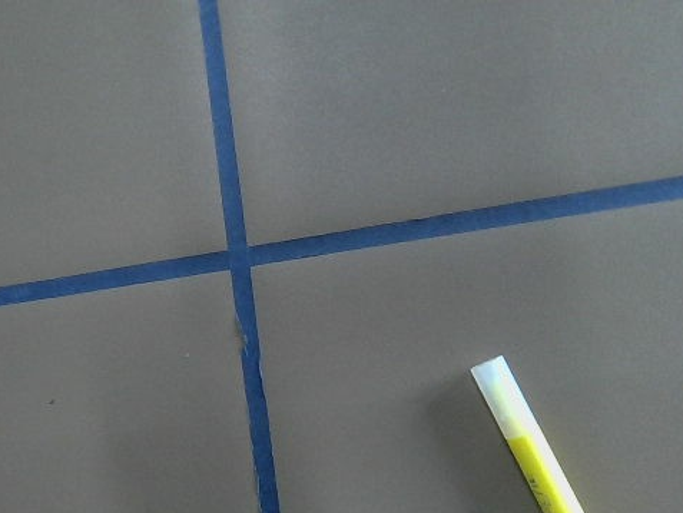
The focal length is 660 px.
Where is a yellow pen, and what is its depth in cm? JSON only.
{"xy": [554, 495], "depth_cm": 29.4}
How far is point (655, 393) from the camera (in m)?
0.297
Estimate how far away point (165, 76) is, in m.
0.343
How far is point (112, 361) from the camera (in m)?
0.345
